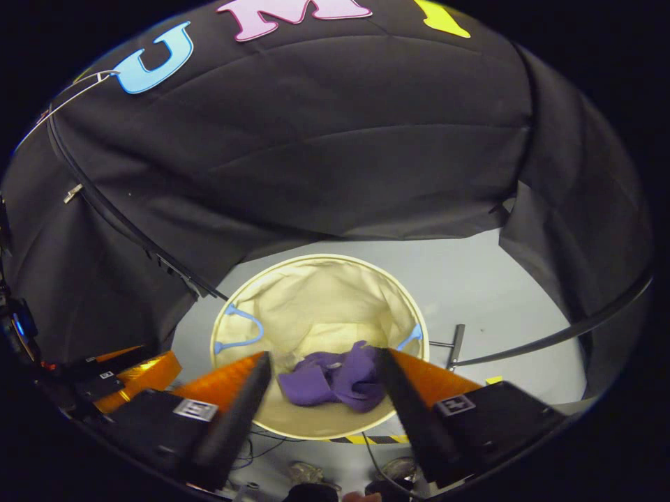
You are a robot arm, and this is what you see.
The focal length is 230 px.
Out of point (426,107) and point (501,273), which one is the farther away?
Point (501,273), I'd say.

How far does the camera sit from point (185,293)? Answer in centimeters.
I'd say 104.4 centimetres.

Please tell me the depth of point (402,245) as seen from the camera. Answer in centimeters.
105.2 centimetres or so.

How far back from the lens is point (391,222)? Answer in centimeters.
96.2 centimetres or so.

